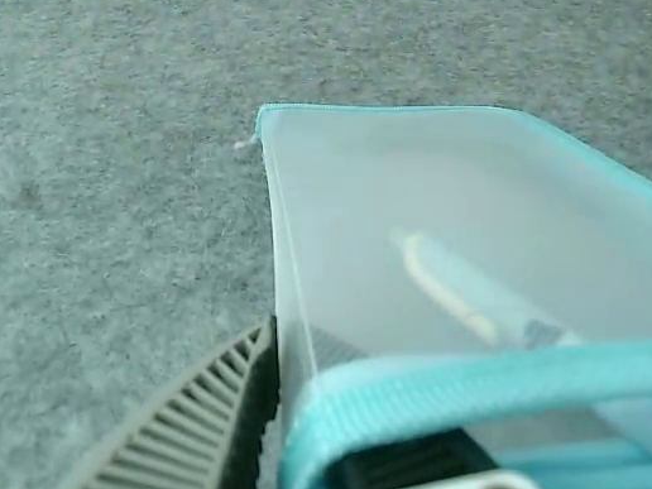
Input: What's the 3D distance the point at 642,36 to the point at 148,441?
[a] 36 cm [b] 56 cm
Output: a
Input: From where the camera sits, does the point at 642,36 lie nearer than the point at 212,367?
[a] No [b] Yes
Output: a
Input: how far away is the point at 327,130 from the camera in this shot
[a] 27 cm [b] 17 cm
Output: a
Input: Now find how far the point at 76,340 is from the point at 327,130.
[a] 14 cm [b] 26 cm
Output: a
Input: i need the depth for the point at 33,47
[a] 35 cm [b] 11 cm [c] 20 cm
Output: a
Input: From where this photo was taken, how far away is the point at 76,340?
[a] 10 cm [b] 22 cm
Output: b
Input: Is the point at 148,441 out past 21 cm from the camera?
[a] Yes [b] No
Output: b
